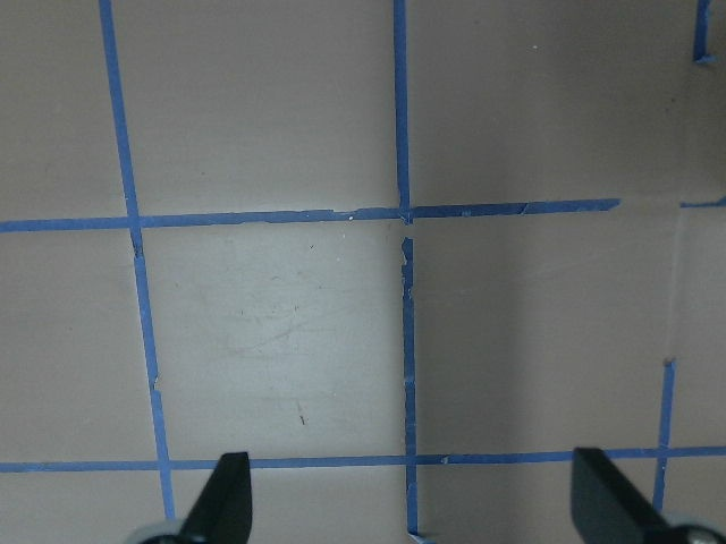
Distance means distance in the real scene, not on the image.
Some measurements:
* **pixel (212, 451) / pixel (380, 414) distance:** 0.17 m.
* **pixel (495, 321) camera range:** 0.48 m.
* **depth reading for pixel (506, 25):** 0.42 m.
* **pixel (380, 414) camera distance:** 0.50 m.
